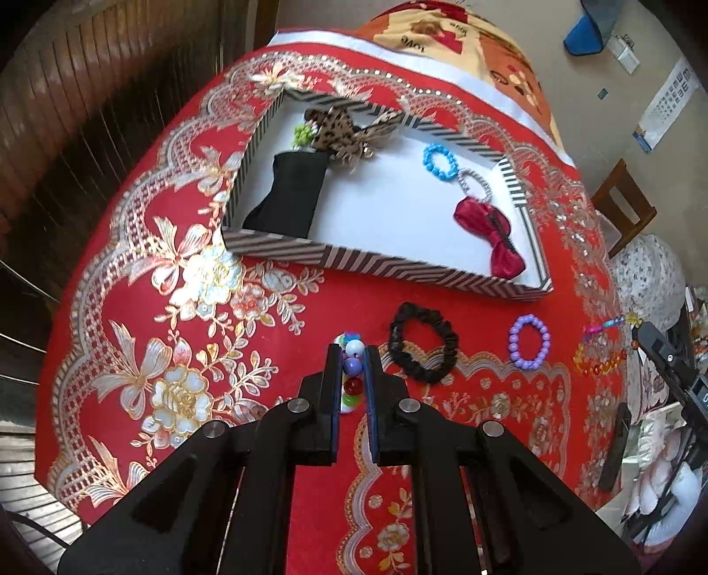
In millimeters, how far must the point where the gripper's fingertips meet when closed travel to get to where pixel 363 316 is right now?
91

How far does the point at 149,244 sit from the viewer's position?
0.636 ft

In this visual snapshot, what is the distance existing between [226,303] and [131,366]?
98 millimetres

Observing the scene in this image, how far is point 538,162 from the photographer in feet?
1.342

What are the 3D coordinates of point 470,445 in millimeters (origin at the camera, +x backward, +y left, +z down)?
(-64, -35, 45)

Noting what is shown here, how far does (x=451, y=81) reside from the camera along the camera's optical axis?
0.365 m

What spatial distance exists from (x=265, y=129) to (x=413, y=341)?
258mm

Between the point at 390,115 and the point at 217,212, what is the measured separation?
23.5 cm

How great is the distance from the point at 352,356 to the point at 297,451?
62 mm

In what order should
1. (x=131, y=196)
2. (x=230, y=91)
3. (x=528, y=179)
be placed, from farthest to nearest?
(x=528, y=179) → (x=230, y=91) → (x=131, y=196)

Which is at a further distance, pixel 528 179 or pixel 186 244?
pixel 528 179

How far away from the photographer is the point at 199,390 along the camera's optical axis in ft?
0.548

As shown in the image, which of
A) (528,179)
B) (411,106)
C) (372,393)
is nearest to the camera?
(372,393)

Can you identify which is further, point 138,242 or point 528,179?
point 528,179

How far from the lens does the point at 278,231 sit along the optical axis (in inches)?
7.80

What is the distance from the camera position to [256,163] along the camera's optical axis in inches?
9.31

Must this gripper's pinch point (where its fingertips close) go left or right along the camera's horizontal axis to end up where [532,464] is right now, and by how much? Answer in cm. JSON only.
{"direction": "right", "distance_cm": 4.8}

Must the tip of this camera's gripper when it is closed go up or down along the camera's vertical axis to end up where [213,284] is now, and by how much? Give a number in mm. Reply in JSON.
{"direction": "up", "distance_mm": 39}

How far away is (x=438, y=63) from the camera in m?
0.361

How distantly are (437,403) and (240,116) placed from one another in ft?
1.282

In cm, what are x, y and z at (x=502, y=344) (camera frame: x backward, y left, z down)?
(-24.6, -15.6, 5.6)

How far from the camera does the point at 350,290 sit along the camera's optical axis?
0.226 m

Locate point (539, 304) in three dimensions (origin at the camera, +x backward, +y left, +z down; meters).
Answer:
(-0.282, -0.236, 0.019)

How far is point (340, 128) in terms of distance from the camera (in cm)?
23.8

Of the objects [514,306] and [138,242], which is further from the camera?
[514,306]

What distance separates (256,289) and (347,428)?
12.7 centimetres

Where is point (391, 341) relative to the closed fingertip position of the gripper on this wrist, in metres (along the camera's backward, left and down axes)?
(-0.081, -0.032, 0.006)
